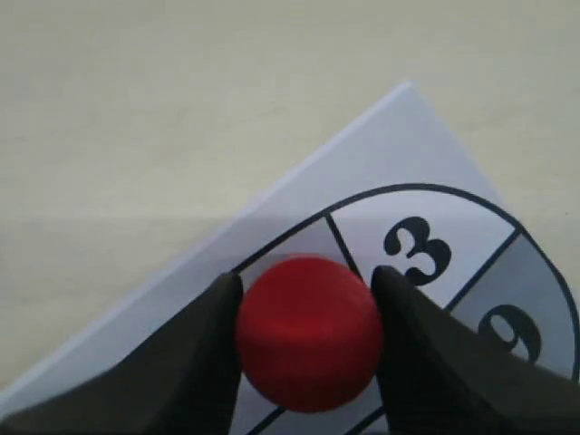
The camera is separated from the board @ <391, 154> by 15.6 centimeters.
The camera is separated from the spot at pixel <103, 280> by 15.3 centimeters.
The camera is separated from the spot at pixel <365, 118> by 15.7 centimeters.
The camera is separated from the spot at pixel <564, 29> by 16.1 centimeters.
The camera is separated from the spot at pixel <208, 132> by 15.8 centimeters.
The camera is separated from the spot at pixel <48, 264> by 15.4 centimeters.
